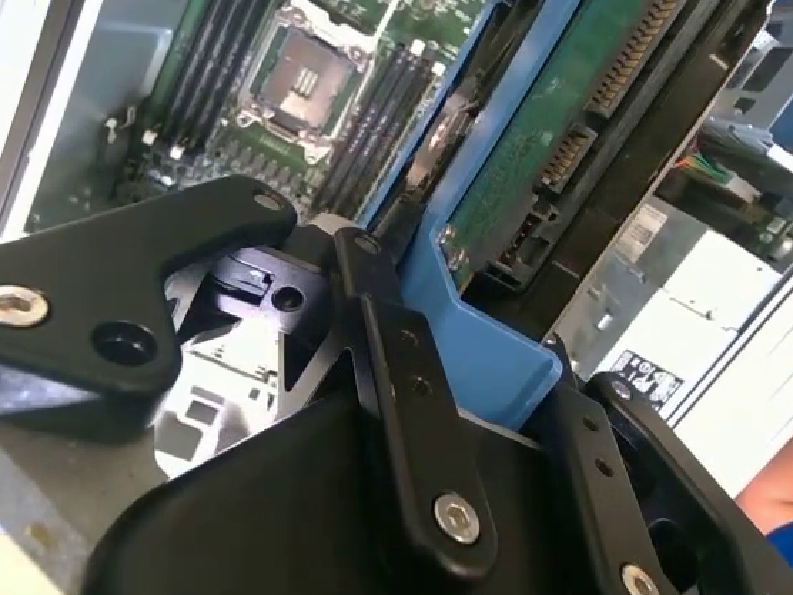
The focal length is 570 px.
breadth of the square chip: 5.0cm.
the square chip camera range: 41.5cm.
